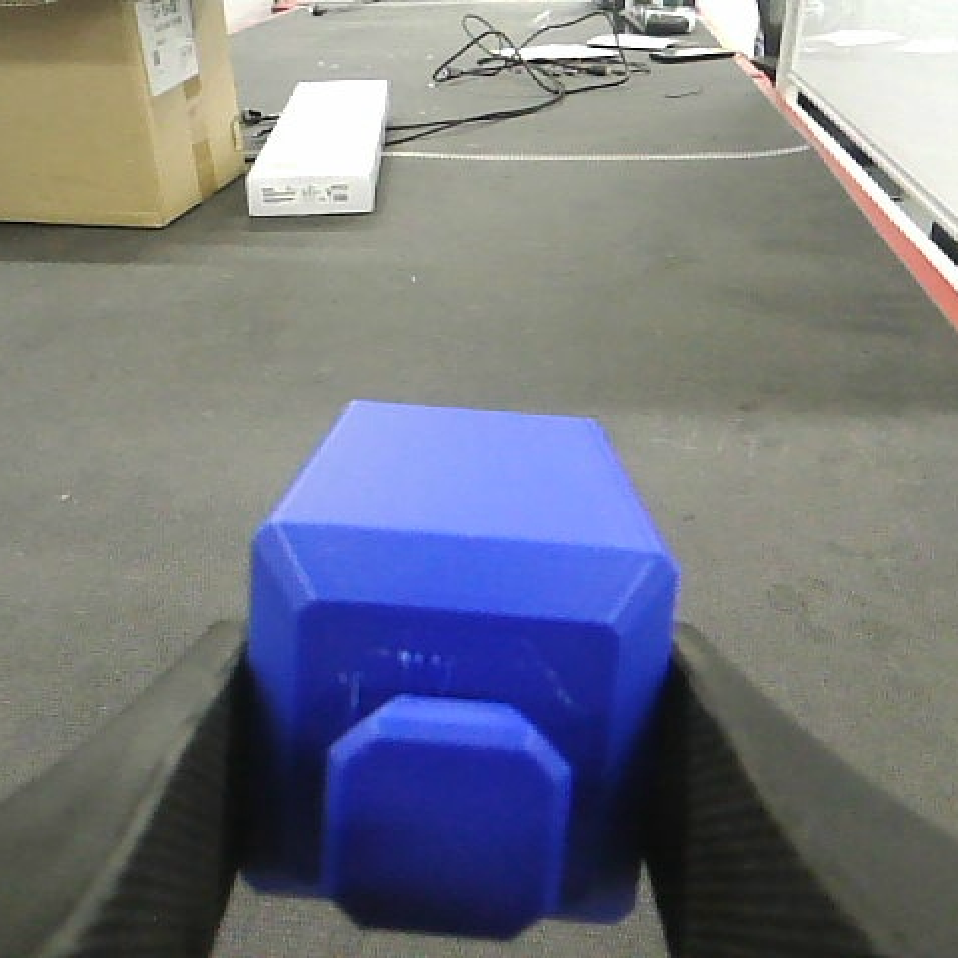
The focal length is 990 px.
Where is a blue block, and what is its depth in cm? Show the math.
Location: (472, 557)
Endpoints: (247, 655), (659, 686)
Span in pixels = √((659 - 247)² + (686 - 655)²) = 413 px
Actual span ≈ 4.5 cm
Distance = focal length × actual span / span in pixels = 990 × 4.5 / 413 = 10.8 cm
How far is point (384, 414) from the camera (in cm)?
17.1
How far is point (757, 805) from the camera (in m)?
0.083
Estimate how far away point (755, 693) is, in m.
0.107
